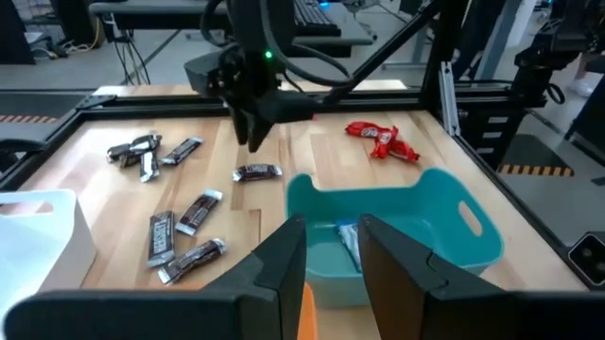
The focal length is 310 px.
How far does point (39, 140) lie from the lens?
1.669 ft

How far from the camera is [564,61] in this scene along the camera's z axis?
63.9 cm

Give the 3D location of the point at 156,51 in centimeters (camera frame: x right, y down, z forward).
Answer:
(-165.9, -135.5, 338.8)

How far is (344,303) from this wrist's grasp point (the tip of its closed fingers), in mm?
221

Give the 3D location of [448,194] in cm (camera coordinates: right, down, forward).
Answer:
(17.1, 2.5, 36.5)

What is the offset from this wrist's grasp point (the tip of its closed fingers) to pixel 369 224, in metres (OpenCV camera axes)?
(0.010, -0.003, -0.014)

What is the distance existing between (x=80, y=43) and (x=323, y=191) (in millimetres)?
4710

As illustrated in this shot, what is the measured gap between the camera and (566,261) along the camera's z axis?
0.356m

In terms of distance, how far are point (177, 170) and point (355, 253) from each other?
31.5 cm

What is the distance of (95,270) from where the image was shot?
1.124 ft

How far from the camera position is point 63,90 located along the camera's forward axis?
9.199ft

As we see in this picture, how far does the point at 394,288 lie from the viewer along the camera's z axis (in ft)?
0.241

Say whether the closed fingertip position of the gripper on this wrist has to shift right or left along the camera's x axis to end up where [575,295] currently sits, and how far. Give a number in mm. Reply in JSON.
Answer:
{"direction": "right", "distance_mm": 21}

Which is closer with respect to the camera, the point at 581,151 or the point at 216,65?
the point at 216,65

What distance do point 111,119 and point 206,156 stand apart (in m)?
0.256

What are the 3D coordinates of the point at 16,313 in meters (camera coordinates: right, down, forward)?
(-0.034, 0.017, 0.036)

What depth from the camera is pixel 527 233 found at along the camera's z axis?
1.298ft

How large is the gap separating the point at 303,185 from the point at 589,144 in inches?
107.14

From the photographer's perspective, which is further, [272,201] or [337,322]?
[272,201]

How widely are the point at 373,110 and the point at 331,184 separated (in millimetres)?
272

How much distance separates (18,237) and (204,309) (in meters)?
0.451

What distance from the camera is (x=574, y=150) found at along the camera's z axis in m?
2.142

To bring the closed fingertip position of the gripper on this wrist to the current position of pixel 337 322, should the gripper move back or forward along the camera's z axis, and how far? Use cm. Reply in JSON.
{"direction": "forward", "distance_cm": 19.1}

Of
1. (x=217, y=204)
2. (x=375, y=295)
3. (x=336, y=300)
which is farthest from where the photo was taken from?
(x=217, y=204)

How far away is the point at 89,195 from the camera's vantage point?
0.439 metres

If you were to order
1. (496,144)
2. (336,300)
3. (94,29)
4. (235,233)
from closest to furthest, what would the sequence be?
(336,300) < (235,233) < (496,144) < (94,29)
